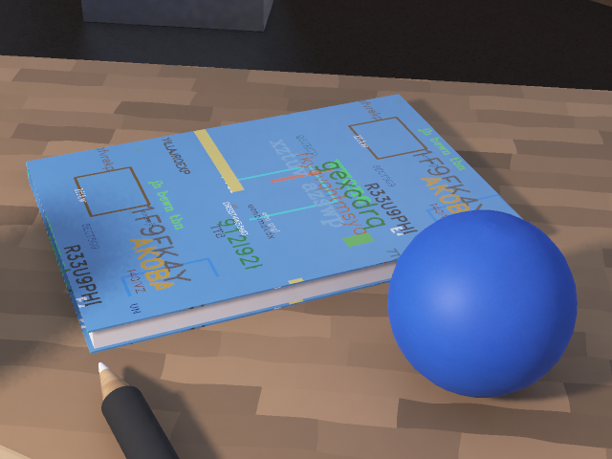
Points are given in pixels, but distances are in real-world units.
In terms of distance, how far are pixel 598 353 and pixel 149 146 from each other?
0.807 feet

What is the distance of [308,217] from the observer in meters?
0.507

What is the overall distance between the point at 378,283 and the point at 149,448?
0.145 meters

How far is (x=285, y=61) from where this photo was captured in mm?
2755

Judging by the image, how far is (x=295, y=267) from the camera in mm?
475

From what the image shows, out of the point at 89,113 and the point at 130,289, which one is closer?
the point at 130,289

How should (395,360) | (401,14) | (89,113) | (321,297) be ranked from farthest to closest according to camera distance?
1. (401,14)
2. (89,113)
3. (321,297)
4. (395,360)

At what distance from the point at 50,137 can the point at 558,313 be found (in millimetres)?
312

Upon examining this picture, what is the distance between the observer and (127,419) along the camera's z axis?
393mm

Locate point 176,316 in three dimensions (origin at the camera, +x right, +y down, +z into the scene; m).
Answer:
(-0.054, 0.036, 0.453)

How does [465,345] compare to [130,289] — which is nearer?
[465,345]

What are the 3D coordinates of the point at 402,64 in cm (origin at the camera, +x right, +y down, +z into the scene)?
(24.2, -41.5, 275.0)

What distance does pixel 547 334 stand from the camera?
389mm

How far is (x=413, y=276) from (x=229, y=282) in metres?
0.099

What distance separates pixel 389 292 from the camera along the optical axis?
1.363 feet

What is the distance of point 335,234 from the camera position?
1.626ft

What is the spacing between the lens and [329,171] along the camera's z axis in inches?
21.27
